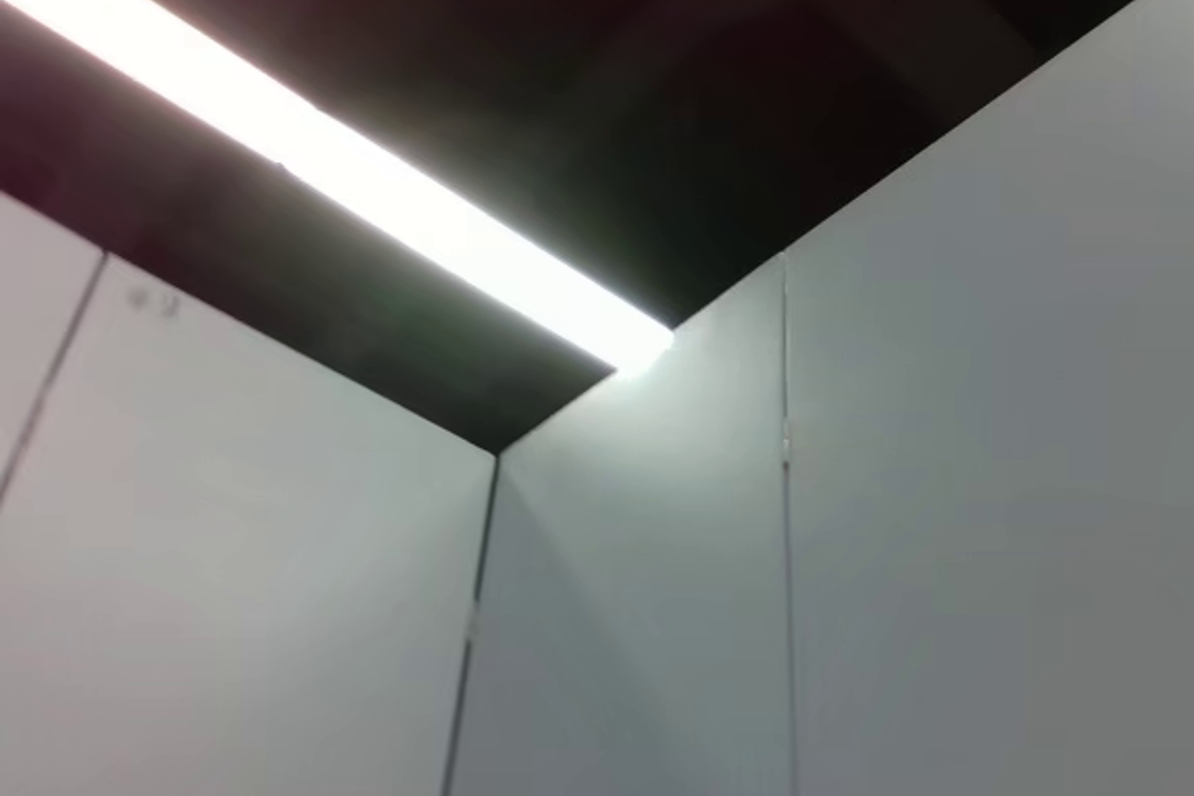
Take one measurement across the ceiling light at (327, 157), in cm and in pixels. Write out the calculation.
Physical size: about 6.0 cm
Edges: (311, 185), (346, 128)
Apparent size = sqrt((346 - 311)^2 + (185 - 128)^2) = 67 px
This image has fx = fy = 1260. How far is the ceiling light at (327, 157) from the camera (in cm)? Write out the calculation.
Distance from the camera = focal length * physical size / apparent size = 1260 * 6.0 / 67 = 112.8 cm
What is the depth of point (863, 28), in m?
2.150
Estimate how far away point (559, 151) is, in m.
2.398
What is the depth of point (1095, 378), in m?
0.720
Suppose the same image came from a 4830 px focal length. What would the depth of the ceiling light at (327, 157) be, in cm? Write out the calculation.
Distance from the camera = focal length * physical size / apparent size = 4830 * 6.0 / 67 = 432.5 cm
